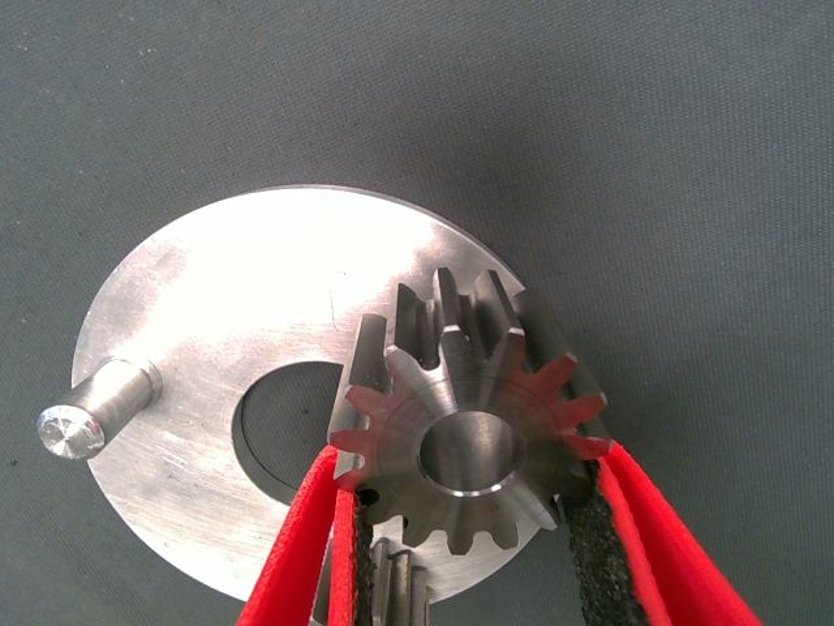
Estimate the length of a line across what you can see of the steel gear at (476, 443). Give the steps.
Real span ~ 4.8 cm
Edge pixels: (370, 314), (544, 527)
Span in pixels = sqrt((544 - 370)**2 + (527 - 314)**2) = 275 px
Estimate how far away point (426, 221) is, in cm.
11.8
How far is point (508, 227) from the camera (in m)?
0.124
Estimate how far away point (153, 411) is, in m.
0.138
